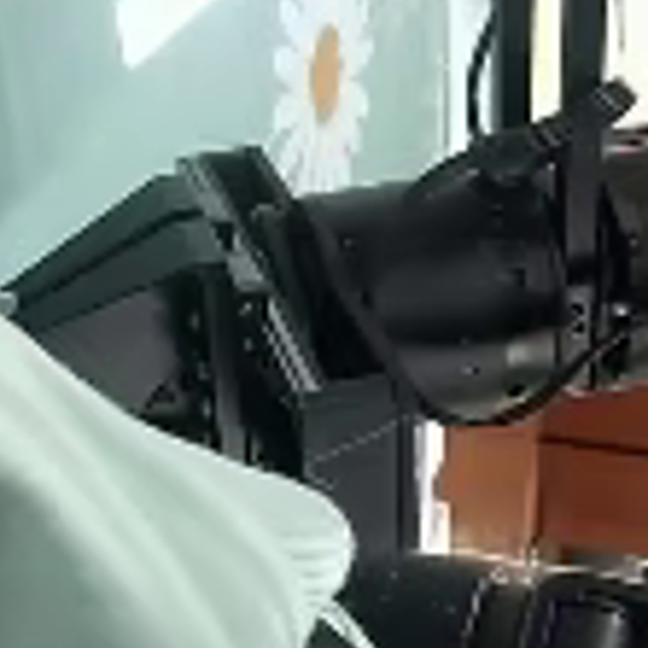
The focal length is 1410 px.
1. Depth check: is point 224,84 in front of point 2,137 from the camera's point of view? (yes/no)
no
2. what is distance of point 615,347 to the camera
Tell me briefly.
Around 13.1 in.
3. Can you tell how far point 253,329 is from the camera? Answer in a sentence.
Point 253,329 sits about 11.4 in away.
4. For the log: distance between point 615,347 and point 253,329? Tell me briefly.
Around 3.7 in, point to point.
